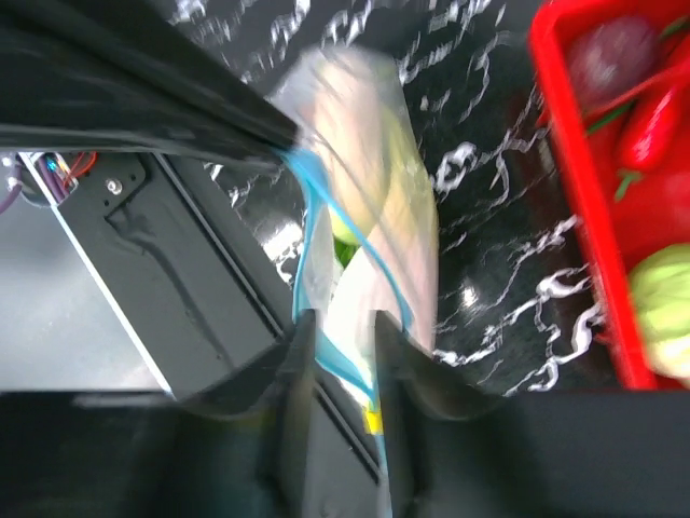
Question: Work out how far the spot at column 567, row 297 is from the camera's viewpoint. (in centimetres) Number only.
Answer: 34.0

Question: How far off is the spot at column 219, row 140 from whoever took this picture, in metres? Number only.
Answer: 0.086

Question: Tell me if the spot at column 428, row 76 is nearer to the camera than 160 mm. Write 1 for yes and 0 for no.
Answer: 0

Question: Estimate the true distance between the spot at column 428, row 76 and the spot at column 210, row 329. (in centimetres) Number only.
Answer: 30.8

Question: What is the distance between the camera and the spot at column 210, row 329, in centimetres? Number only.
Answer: 40.9

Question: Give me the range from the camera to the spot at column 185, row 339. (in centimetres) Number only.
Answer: 41.4

